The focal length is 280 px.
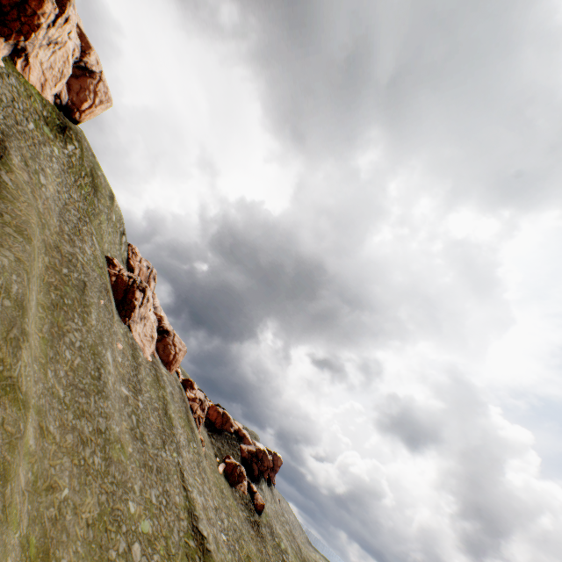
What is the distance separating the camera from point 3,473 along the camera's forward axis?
502 inches

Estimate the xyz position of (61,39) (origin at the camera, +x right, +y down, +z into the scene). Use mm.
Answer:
(-29722, -32689, 37969)

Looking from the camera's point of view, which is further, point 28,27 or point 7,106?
point 28,27

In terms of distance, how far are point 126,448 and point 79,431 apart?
804 cm

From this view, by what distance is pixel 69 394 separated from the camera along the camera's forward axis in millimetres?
23375

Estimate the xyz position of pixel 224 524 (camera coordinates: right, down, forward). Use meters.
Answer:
(-9.02, 38.81, 44.75)

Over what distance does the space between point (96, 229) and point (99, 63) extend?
27.2 metres

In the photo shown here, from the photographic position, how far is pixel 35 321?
21719mm

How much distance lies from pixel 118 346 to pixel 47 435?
2003 centimetres

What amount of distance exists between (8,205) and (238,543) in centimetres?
5516

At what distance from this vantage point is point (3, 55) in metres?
32.4

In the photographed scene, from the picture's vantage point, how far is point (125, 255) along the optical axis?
6356 cm

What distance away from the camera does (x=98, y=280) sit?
3838cm

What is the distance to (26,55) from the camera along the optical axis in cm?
3522

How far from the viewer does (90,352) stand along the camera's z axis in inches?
1127

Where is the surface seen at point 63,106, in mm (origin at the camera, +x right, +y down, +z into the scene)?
(-34732, -27856, 44906)

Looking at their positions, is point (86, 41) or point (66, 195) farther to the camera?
point (86, 41)

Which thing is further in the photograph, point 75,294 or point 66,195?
point 66,195

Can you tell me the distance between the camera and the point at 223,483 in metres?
54.7

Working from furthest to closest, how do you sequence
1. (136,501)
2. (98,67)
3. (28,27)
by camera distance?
(98,67), (28,27), (136,501)

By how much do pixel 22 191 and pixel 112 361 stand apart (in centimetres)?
1960

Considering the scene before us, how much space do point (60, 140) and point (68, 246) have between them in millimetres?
18374

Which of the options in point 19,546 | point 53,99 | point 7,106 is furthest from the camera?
point 53,99
